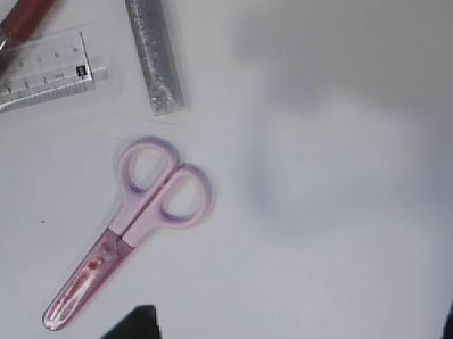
How far to the left or right of where the gripper is pointing is the pink scissors at (125, 234)? (Unit: millimetres) Use signs: + is right. -90
Estimate how far from the lens the pink scissors at (125, 234) is. (Unit: millimetres) 301
